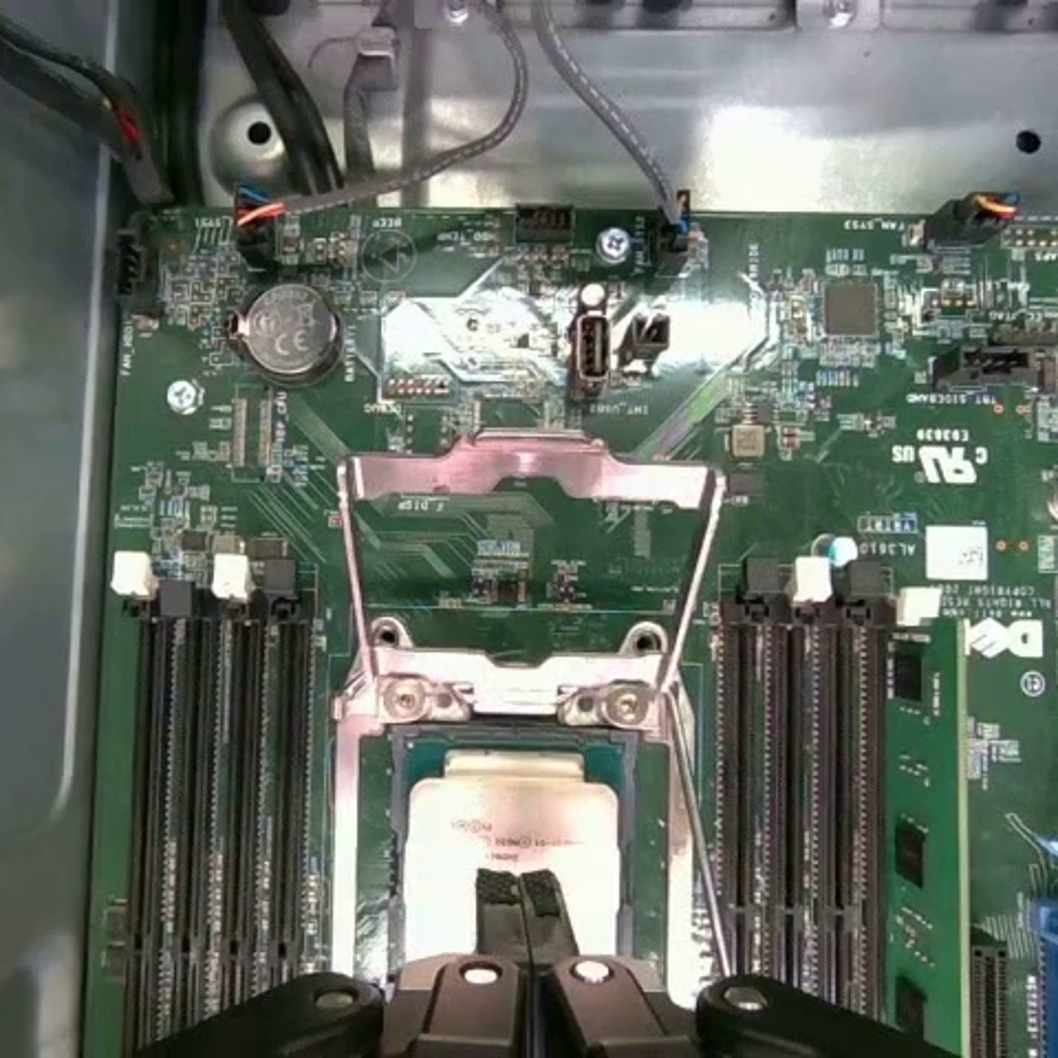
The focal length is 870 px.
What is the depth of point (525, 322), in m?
0.193
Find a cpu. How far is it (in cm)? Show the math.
Location: (503, 834)
Opposite edges: (404, 855), (620, 855)
Span in the image = 620 - 404 = 216 px
Real span ≈ 4.4 cm
Depth = focal length × real span / span in the image = 870 × 4.4 / 216 = 17.7 cm
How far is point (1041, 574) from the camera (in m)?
0.185
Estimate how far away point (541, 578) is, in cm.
18.9
